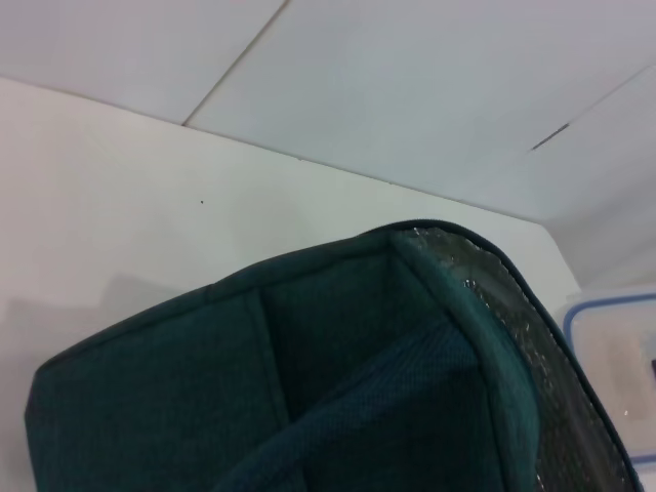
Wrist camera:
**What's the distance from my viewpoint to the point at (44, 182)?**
The depth is 361 mm.

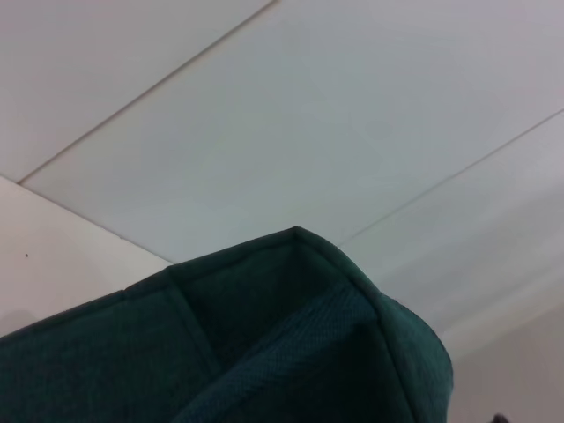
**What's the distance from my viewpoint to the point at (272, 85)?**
The depth is 435 mm.

